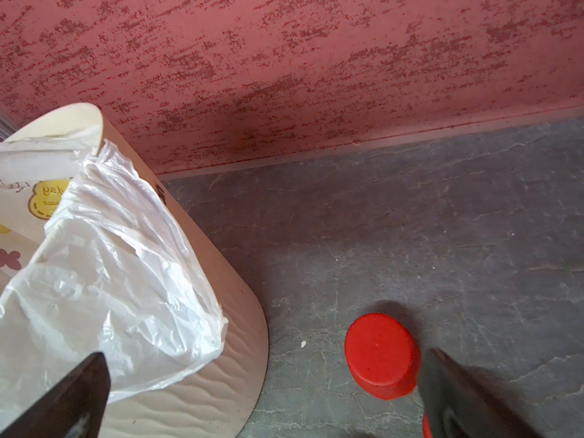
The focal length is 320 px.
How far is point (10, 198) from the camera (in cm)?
30.9
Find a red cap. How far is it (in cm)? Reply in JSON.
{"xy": [382, 350], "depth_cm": 30.7}
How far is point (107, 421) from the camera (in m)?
0.213
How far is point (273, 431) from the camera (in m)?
0.337
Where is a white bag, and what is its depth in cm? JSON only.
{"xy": [109, 290], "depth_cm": 17.4}
